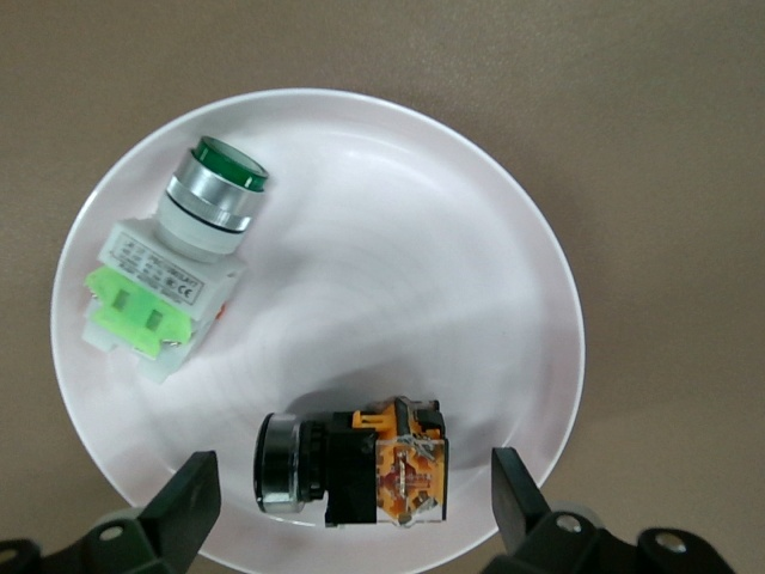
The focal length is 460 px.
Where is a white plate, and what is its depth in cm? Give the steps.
Location: (410, 275)
Opposite edges: (51, 331), (582, 331)
Span in the image = 582 - 51 = 531 px
True span ~ 18.0 cm
Depth = focal length * true span / span in the image = 460 * 18.0 / 531 = 15.6 cm
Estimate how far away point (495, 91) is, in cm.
15.1
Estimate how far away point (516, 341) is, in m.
0.17
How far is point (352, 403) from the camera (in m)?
0.18
